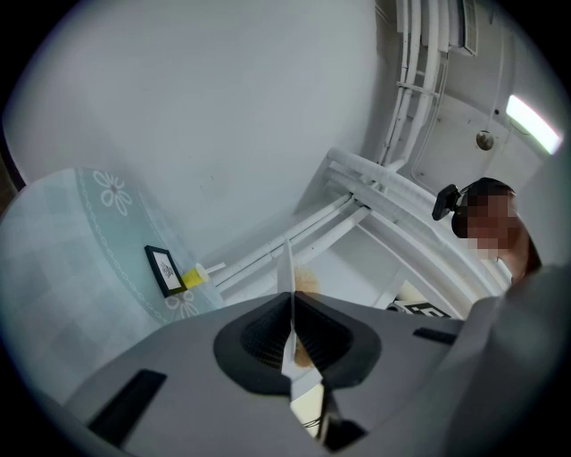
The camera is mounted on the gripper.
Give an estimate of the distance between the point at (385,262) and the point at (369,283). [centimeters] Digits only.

24.8

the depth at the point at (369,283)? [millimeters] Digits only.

844

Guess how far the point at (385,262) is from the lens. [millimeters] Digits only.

928

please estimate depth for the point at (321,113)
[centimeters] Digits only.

79.3

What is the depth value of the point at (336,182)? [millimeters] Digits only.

1191

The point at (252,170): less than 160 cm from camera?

yes

